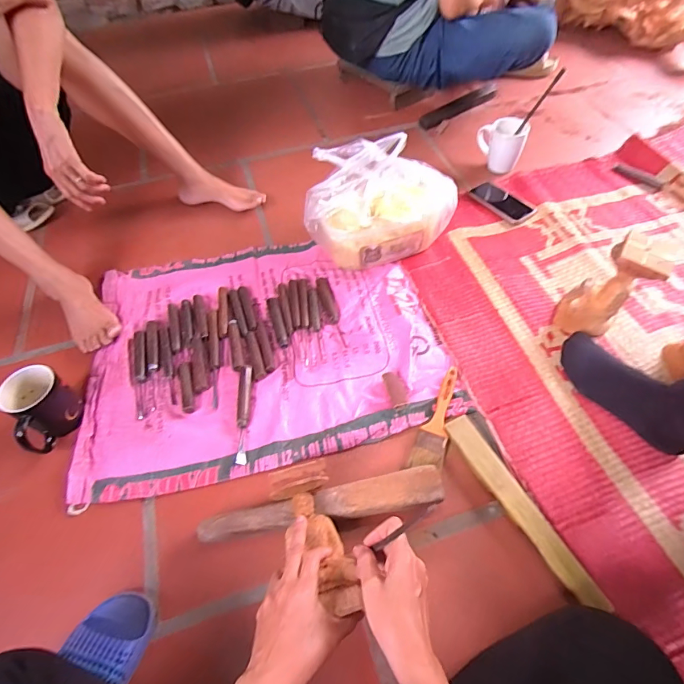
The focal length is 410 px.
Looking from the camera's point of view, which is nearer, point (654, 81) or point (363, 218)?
point (363, 218)

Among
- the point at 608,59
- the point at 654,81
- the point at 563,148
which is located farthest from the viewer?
the point at 608,59

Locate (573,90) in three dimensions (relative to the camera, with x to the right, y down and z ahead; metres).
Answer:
(0.721, -0.785, 1.283)

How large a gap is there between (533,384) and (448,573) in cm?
32.6

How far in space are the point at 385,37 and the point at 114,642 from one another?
138.2 cm

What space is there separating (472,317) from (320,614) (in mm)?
545

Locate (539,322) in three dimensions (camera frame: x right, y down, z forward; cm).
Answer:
(35.9, -3.5, 74.8)

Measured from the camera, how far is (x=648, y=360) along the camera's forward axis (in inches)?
27.53

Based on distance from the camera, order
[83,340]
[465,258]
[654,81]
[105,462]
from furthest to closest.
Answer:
[654,81], [465,258], [83,340], [105,462]

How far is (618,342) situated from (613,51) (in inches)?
53.16

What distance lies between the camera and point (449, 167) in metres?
1.092

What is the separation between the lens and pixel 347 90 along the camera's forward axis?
1.350 meters

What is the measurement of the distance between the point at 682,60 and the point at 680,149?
1.920ft

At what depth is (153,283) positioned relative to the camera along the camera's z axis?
85.0 cm

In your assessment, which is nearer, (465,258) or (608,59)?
(465,258)

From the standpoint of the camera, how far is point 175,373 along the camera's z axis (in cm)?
71.7

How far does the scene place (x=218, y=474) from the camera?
608mm

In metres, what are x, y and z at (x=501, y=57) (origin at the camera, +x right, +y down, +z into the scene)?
(0.403, -0.718, 1.040)

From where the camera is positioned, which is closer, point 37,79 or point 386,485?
point 386,485

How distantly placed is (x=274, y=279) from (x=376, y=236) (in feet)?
0.742

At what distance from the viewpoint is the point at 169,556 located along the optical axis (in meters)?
0.556

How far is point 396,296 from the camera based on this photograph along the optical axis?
79.7 centimetres

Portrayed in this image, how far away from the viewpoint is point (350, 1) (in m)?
1.088
